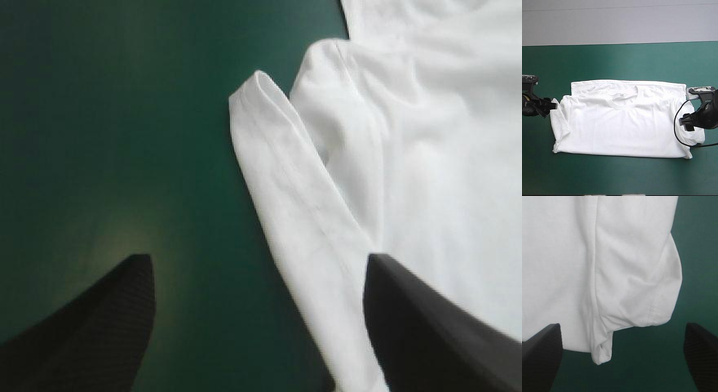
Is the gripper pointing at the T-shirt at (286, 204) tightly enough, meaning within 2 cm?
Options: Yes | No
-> No
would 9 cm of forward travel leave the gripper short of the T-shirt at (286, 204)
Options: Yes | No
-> Yes
